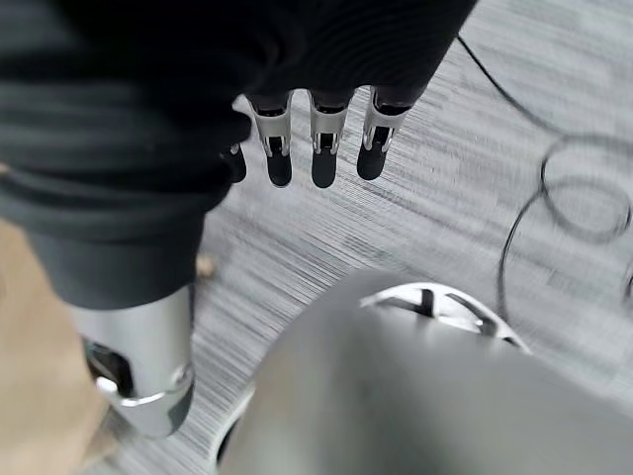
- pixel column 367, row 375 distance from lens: 114 mm
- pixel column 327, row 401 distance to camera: 97 mm
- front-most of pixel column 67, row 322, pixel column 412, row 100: Pixel column 412, row 100
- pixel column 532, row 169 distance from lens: 535 mm
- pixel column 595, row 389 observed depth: 463 mm
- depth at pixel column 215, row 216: 620 mm
